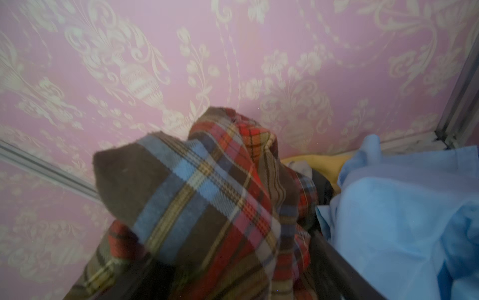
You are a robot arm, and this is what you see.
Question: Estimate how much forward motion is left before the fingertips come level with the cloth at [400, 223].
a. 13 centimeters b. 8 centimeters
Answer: b.

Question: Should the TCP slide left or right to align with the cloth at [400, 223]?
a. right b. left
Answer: a.

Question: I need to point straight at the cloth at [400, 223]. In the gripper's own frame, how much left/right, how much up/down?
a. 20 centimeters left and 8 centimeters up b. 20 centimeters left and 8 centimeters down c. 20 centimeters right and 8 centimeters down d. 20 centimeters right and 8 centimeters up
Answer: c.

